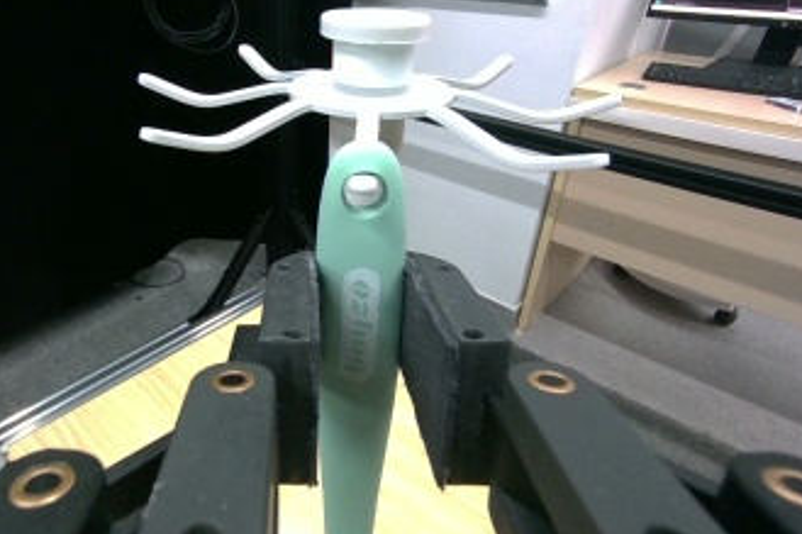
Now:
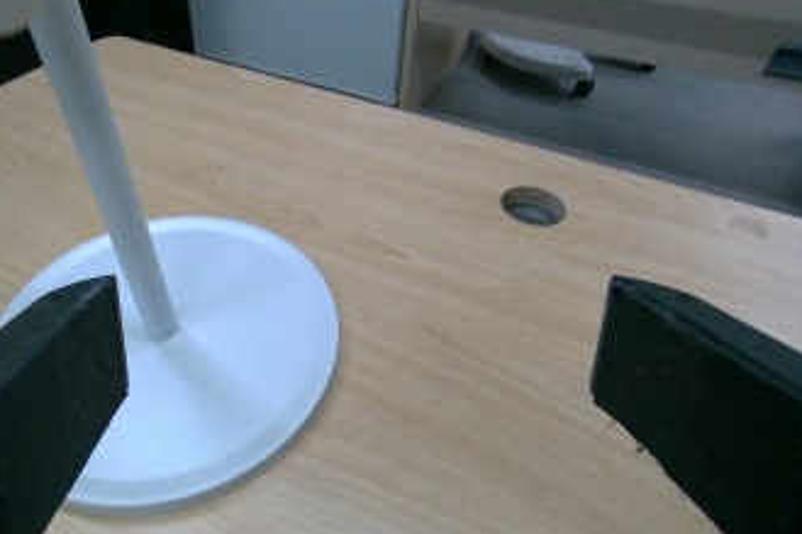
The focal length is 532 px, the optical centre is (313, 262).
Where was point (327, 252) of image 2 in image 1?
out of view
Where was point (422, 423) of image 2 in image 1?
out of view
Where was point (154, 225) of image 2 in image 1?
out of view
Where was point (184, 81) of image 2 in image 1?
hidden
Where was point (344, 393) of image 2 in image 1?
out of view
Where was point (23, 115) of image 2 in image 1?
hidden
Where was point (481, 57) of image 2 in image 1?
[610, 266]
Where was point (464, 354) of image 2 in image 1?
out of view
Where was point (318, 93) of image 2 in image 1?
hidden
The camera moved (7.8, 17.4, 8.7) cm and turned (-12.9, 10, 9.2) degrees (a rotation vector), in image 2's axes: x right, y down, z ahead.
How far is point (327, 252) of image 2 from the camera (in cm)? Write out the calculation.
Match in image 1: out of view, so can't triangulate
Estimated depth: about 38.0 cm
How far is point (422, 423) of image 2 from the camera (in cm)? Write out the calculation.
Match in image 1: out of view, so can't triangulate
Estimated depth: about 28.6 cm
